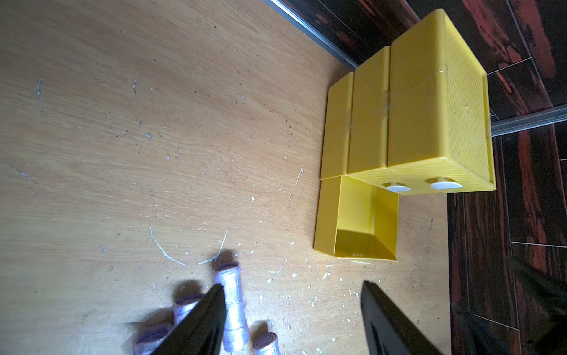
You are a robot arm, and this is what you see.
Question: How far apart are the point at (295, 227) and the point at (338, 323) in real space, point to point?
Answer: 21.2 cm.

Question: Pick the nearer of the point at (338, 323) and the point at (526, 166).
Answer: The point at (338, 323).

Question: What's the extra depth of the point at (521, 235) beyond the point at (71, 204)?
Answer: 38.1 cm.

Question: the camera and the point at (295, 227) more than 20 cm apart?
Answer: Yes.

